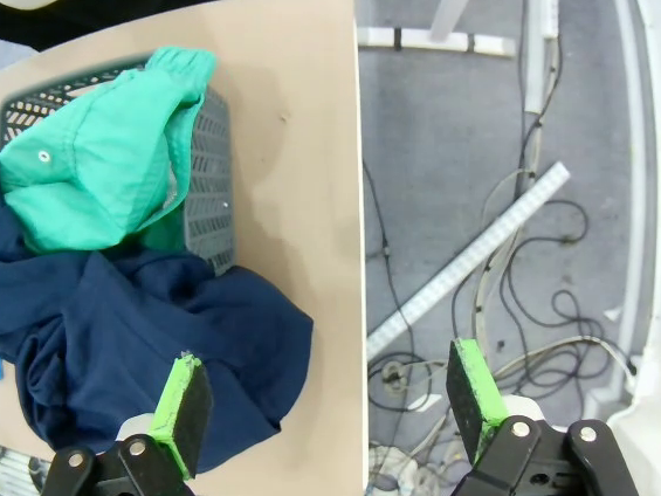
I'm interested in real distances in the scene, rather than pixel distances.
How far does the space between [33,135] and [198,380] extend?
238 mm

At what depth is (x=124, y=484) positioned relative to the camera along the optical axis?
3.28 inches

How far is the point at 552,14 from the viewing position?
3.638 ft

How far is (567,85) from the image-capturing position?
1.182 m

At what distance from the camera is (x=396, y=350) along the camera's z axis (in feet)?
4.456

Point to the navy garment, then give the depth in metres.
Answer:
(117, 329), 0.236 metres

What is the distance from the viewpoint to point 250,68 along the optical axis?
402 millimetres

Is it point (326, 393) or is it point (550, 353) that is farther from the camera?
point (550, 353)

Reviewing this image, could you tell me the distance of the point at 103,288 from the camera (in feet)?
0.794

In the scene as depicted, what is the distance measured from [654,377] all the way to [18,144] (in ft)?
5.382

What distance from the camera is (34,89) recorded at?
0.304 meters

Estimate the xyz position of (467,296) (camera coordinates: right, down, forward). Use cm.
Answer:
(43.9, 15.4, 131.4)

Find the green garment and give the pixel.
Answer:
(94, 165)

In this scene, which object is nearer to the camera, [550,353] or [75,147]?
[75,147]

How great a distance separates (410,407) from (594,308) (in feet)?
2.406

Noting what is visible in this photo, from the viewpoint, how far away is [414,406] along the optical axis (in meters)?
1.376

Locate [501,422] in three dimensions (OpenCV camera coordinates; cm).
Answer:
(4.2, 4.2, 9.2)

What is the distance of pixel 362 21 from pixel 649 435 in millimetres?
1636

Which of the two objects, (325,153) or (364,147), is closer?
(325,153)
